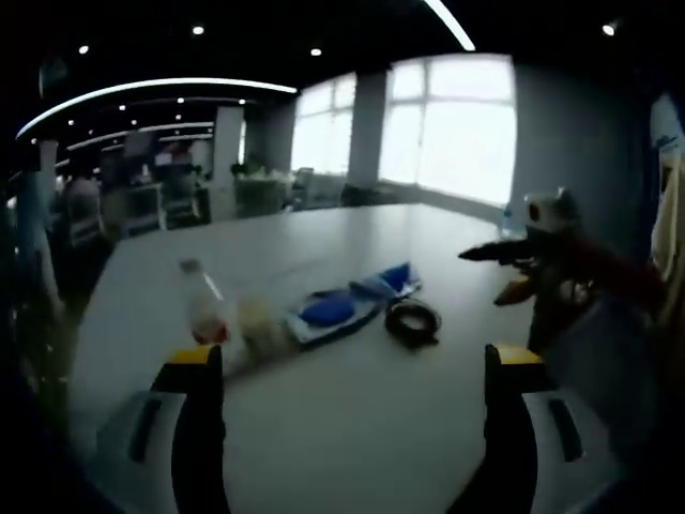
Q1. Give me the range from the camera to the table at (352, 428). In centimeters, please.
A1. Roughly 20.8 cm from the viewpoint.

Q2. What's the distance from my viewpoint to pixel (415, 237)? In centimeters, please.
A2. Depth: 100.4 cm.

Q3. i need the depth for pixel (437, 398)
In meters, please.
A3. The camera is 0.250 m from pixel (437, 398).

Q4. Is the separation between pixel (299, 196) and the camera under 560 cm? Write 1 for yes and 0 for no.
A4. 1

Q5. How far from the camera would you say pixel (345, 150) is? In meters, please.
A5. 3.293 m or so.

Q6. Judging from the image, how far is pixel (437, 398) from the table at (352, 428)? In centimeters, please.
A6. Around 12.5 cm.

